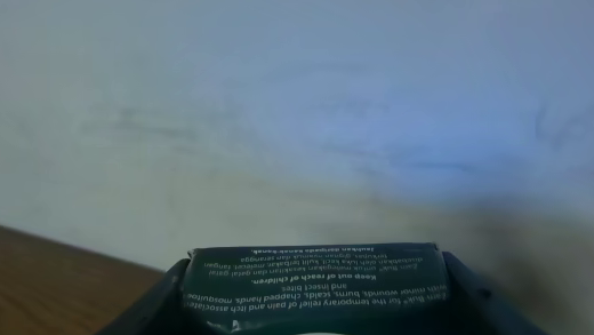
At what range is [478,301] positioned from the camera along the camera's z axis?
0.217ft

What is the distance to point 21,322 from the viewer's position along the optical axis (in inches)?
11.74

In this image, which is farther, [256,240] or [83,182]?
[83,182]

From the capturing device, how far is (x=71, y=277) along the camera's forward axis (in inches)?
12.91

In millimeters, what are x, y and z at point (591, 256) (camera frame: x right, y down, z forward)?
(113, 34, 138)

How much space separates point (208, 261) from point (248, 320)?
0.054ft

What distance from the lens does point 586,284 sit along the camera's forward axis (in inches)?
5.72

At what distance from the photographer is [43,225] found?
14.13 inches

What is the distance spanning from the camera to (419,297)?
0.07m

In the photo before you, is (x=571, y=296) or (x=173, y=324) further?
(x=571, y=296)

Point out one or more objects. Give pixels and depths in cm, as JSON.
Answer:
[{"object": "dark box", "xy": [314, 274], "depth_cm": 7.5}]

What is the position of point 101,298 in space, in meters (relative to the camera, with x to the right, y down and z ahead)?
(-0.157, 0.105, 0.303)

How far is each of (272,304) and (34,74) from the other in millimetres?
235

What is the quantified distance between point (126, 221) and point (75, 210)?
0.193 feet

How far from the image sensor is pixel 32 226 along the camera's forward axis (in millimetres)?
373

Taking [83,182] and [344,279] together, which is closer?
[344,279]

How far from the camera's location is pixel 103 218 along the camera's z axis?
0.30 metres

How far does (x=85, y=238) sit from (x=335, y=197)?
26.3cm
